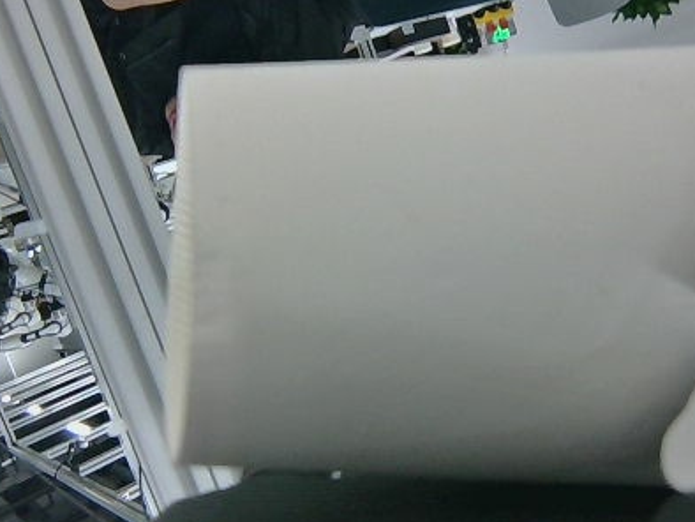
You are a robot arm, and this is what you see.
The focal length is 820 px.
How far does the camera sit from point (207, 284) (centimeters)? It's roughly 10.5 cm from the lens.
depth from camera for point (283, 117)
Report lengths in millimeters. Looks like 106 mm.
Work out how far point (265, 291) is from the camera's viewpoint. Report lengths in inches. Looks like 4.1 in.
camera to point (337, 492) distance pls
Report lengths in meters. It's 0.093 m away.
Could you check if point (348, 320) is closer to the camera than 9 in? yes
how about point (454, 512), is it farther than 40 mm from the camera yes
